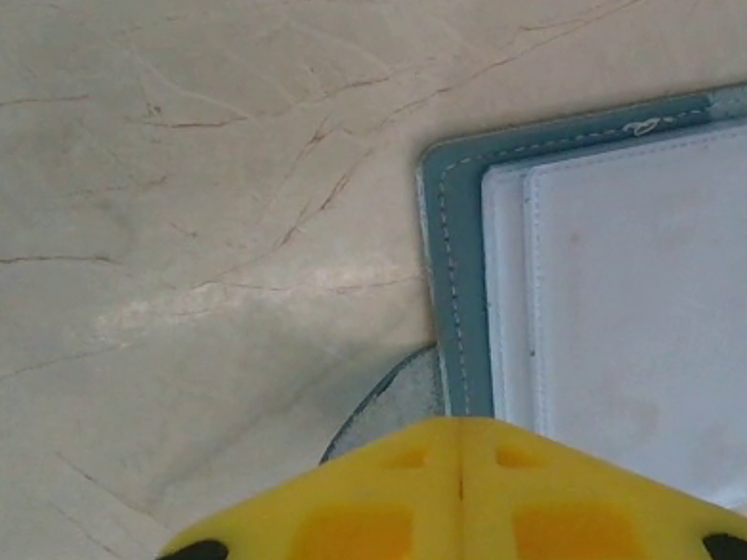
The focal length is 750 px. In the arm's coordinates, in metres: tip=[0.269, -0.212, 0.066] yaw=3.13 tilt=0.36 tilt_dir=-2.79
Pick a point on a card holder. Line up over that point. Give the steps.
Card holder: pixel (656, 289)
Going straight down, the gripper lands at: (368, 287)
Gap right in the image ≈ 0.054 m
Gap up in the image ≈ -0.004 m
Image right, in the arm's axes = (cos(yaw), sin(yaw)) = (cos(3.13), sin(3.13)) = (-1.000, 0.012)
Image up, in the arm's axes = (-sin(yaw), cos(yaw)) = (-0.012, -1.000)
Move = gap right × image right + gap up × image up = 0.054 × (-1.000, 0.012) + (-0.004) × (-0.012, -1.000) = (-0.054, 0.005) m
Goal = tip + move = (0.269, -0.212) + (-0.054, 0.005) = (0.215, -0.207) m
Length of the move = √((-0.054)² + 0.005²) = 0.054 m
Lined up to begin with (within 0.02 m)? 0.054 ≥ 0.02, so no
